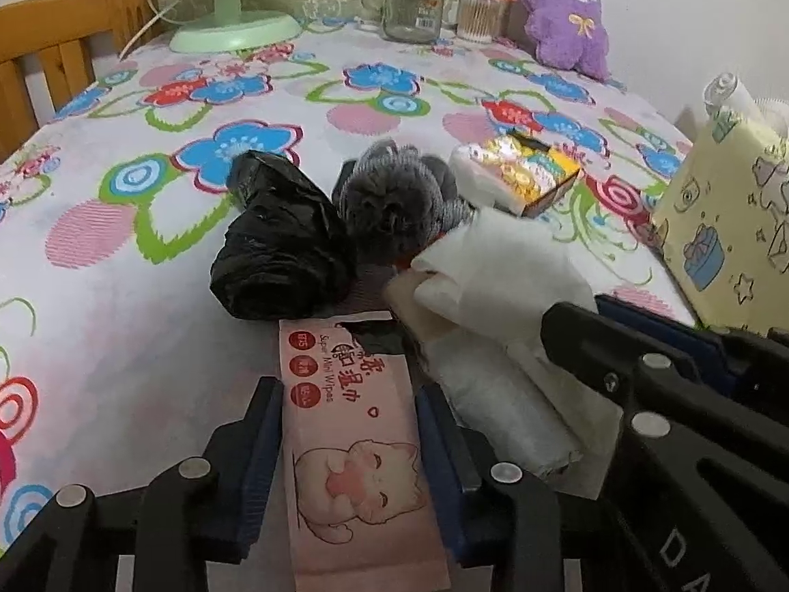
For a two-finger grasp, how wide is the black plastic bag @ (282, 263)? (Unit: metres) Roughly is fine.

That'd be about 0.05 m.

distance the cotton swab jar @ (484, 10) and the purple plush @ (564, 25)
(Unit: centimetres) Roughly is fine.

Just about 11 cm.

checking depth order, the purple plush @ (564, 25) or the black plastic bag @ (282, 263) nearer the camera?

I'd say the black plastic bag.

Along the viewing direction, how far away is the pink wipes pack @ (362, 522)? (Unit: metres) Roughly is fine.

It's about 0.09 m away.

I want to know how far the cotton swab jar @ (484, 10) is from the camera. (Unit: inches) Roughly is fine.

19 in or so.

